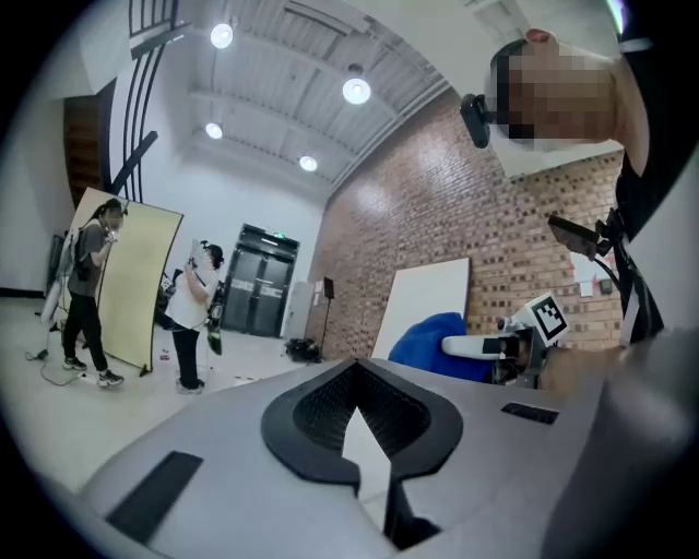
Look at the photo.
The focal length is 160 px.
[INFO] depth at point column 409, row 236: 6.7 feet
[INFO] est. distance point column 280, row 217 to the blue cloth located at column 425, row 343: 19.5 feet
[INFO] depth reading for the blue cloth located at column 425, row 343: 0.7 feet
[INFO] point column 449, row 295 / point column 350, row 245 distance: 8.0 feet
